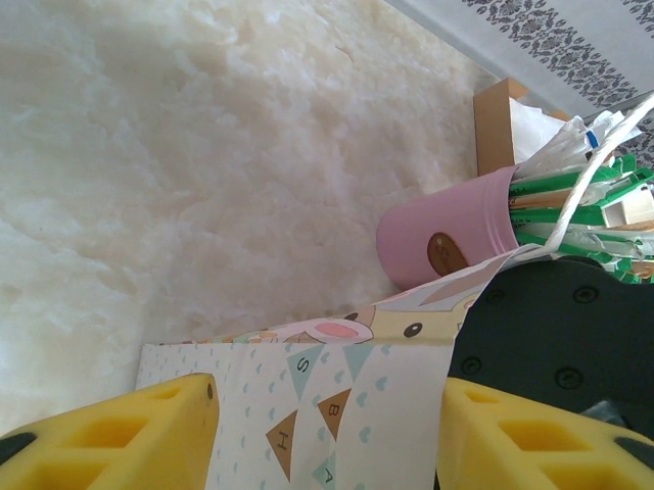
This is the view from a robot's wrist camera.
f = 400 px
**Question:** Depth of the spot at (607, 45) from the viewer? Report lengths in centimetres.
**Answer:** 65.5 centimetres

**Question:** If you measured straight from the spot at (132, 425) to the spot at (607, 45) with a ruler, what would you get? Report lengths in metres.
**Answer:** 0.856 metres

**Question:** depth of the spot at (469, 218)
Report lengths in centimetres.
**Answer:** 34.8 centimetres

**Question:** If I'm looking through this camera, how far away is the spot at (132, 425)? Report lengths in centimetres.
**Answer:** 7.1 centimetres

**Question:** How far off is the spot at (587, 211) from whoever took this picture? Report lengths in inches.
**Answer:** 10.1 inches

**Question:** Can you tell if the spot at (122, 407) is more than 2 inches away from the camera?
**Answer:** yes

